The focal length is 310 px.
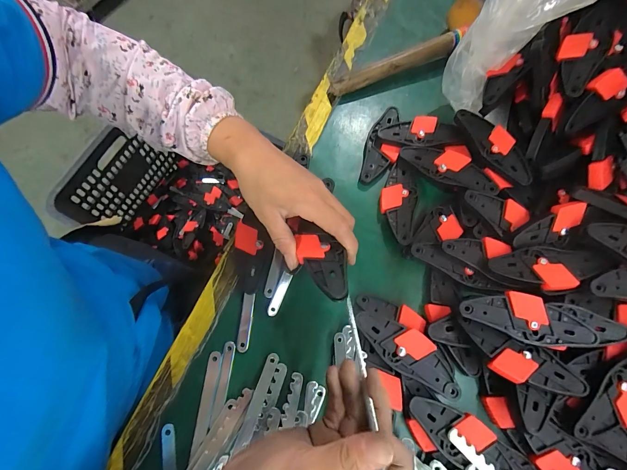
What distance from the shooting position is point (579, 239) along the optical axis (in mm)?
348

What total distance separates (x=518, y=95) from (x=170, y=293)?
0.535 metres

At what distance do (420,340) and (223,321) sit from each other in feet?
0.718

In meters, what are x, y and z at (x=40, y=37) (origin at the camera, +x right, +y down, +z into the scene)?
(-0.225, -0.162, 0.256)

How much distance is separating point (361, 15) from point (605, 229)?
0.468 m

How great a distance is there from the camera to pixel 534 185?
38.4cm

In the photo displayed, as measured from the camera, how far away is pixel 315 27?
159.5 centimetres

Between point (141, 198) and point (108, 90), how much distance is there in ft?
2.642

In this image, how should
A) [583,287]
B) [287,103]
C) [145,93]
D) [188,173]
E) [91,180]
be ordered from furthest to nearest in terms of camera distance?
[287,103]
[188,173]
[91,180]
[583,287]
[145,93]

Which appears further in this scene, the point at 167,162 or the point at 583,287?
the point at 167,162

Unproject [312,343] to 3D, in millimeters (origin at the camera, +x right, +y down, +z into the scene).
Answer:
(-1, 122, 349)

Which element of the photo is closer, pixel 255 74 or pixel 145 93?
pixel 145 93

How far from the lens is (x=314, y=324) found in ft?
1.168

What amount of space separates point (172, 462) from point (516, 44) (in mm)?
581

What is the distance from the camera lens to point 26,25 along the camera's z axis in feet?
0.799

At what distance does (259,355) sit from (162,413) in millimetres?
111

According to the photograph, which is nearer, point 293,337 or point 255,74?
point 293,337

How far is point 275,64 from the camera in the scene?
1.437 meters

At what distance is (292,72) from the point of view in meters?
1.372

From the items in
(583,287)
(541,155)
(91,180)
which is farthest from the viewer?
(91,180)

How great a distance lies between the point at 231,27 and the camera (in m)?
1.497

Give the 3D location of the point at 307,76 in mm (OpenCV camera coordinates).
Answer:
(-27, -703, 1375)

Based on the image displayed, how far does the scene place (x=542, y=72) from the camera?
1.276ft
